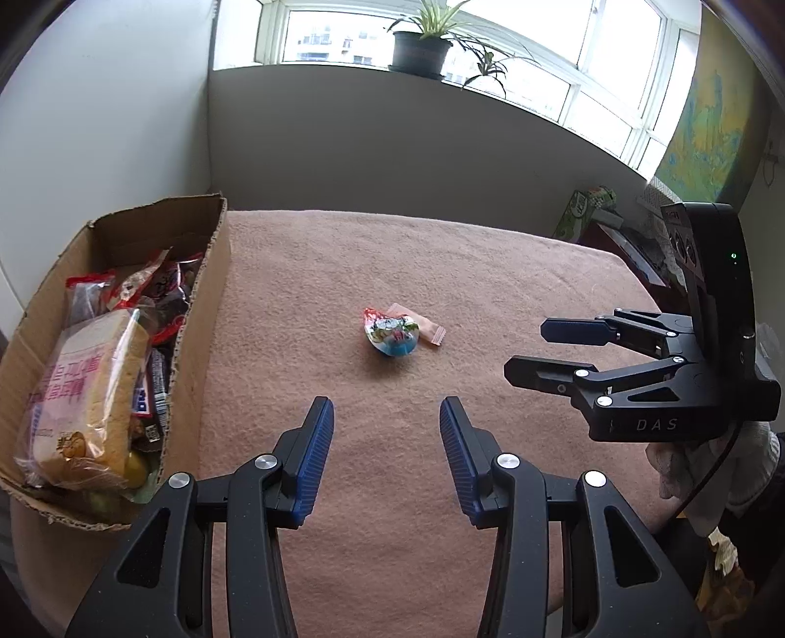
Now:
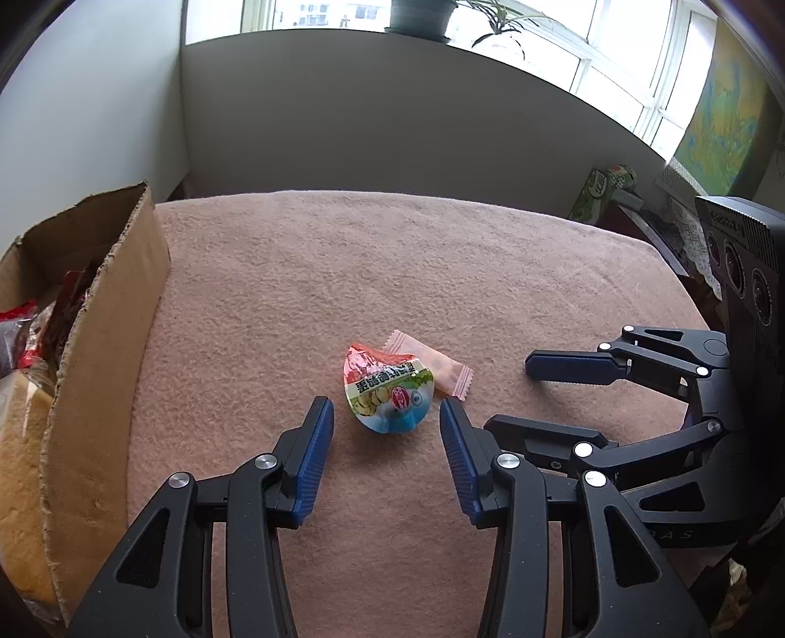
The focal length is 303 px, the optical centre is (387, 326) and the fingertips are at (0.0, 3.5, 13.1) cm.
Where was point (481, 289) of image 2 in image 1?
[454, 282]
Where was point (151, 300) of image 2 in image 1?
[222, 279]
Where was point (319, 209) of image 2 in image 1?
[339, 225]
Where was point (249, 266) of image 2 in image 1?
[293, 261]
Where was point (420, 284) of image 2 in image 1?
[411, 277]
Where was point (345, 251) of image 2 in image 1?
[359, 254]
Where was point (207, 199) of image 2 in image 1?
[251, 212]
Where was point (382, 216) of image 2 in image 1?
[385, 231]
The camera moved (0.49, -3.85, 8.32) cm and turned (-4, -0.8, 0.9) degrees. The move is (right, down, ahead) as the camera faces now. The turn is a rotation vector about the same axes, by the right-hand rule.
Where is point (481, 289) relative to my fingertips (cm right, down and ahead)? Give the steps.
Same point in image 1: (454, 282)
Lens distortion: small
Corrected for the turn = (454, 282) rotated by (4, 0.8, -0.9) degrees = (458, 259)
Parallax in y = 259 - 289 = -30 px
Pixels from centre = 259 - 326 = -67 px
Depth = (focal length * move down - pixels from centre * move ahead) / parallax = (303 * (-3.85) - (-67) * 8.32) / (-30) = (-1166.55 - (-557.44)) / (-30) = -609.11 / (-30) = 20.3 cm
Right of the camera: about 6.6 cm
Down from the camera: about -2.6 cm
From the fingertips = (right, down, depth) - fingertips = (6.6, -2.6, 20.3) - (0.0, 3.5, 13.1) = (6.6, -6.1, 7.2) cm
Is that point where the fingertips would close? no
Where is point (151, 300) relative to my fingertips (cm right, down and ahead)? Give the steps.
Same point in image 1: (222, 279)
Lens distortion: too large to triangulate
Depth by eye: about 13.6 cm
Right of the camera: about -13.7 cm
Down from the camera: about -1.5 cm
From the fingertips = (right, down, depth) - fingertips = (-13.7, -1.5, 13.6) - (0.0, 3.5, 13.1) = (-13.7, -5.0, 0.5) cm
Is that point where the fingertips would close? no
